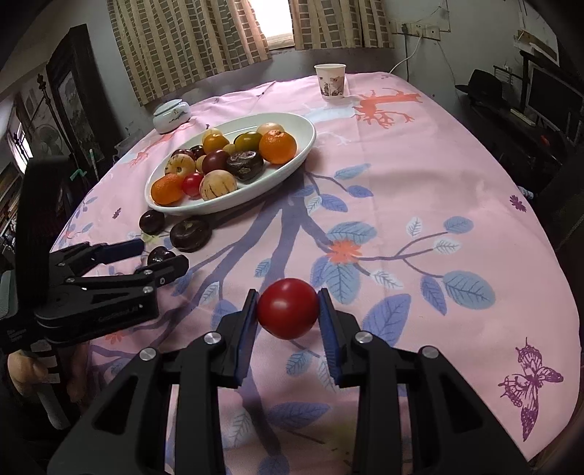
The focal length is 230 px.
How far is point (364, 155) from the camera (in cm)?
25.5
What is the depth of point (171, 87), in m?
1.01
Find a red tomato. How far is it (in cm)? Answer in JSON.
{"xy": [287, 308], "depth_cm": 10.6}
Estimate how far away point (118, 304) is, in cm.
9.9
